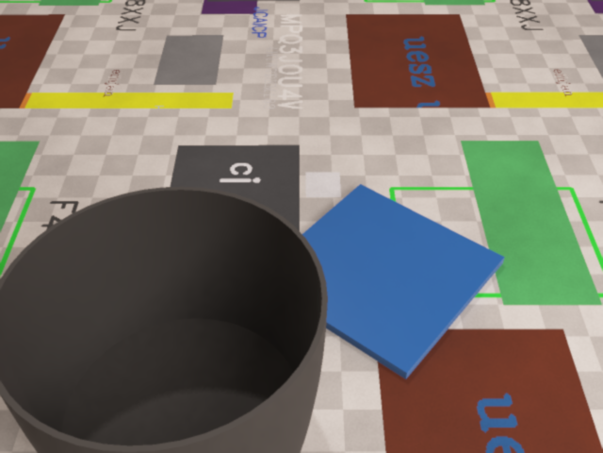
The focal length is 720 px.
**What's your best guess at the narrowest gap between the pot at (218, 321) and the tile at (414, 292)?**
2 cm

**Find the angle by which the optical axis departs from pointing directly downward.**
46°

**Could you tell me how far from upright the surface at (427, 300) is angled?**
90°

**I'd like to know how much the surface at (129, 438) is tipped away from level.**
0°

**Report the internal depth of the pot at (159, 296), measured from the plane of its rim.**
7 cm

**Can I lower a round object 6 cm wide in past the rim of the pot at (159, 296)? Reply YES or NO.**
YES

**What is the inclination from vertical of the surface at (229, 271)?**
6°

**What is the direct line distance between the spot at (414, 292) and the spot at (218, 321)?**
9 cm

